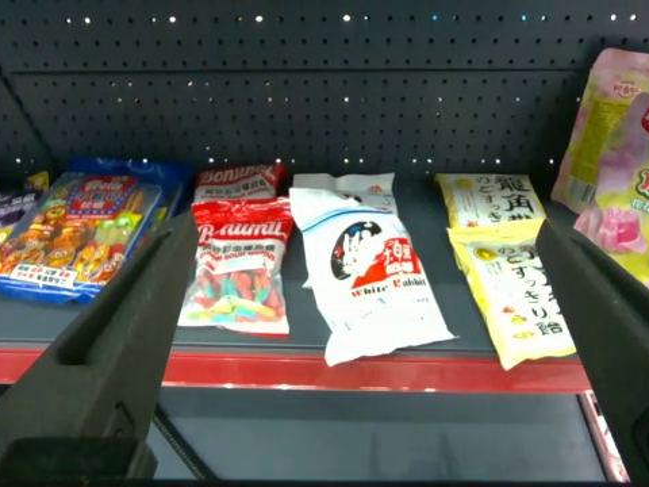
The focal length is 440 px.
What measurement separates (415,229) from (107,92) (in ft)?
1.42

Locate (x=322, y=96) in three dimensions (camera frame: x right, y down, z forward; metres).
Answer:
(-0.001, -0.185, 0.564)

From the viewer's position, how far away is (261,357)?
45.0 centimetres

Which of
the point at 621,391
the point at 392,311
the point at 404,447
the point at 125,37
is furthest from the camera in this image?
the point at 404,447

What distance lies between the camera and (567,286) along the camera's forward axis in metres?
0.11

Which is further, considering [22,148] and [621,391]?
[22,148]

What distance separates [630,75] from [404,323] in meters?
0.39

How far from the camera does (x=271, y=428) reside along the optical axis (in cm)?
78.5

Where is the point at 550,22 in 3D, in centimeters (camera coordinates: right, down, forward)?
(25.3, -24.6, 48.6)

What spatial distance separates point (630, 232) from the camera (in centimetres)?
47.3

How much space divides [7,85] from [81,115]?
0.09 m

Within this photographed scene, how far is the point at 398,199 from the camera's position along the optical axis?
613 millimetres

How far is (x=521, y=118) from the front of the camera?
1.868 feet

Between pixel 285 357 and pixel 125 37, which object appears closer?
pixel 285 357

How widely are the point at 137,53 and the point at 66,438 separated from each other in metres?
0.57

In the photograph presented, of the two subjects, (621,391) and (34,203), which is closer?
(621,391)

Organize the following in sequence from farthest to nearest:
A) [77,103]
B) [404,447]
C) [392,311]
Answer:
[404,447] → [77,103] → [392,311]

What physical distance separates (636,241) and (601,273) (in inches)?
18.09

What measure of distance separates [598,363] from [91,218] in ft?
1.89

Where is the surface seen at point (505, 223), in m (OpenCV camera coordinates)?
(0.230, -0.025, 0.555)

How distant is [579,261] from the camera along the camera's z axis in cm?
10.8

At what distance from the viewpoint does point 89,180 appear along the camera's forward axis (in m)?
0.60

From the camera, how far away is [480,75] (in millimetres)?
532
